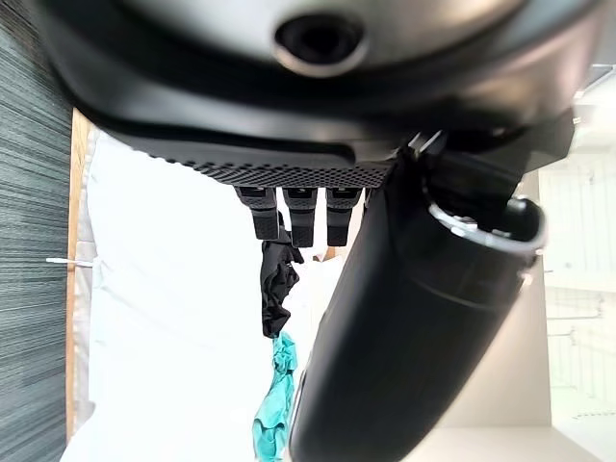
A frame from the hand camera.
Input: Tell me the distance between the camera and point column 391, row 24.
Output: about 4.0 cm
Input: Which of the two, point column 449, row 173 or point column 75, row 349, is further from the camera?
Output: point column 75, row 349
Input: Point column 252, row 318 — depth?
Output: about 70.9 cm
Input: Which is more close to camera, point column 506, row 91 or point column 179, row 215?
Output: point column 506, row 91
Input: Looking at this photo, what's the depth of point column 89, row 134?
Output: about 63.8 cm
Input: Tell me how far it is between point column 449, row 173 and point column 252, row 318.
Output: about 70.4 cm
Input: Report the point-to-point distance between point column 179, row 215 and point column 506, row 91.
Output: about 69.6 cm
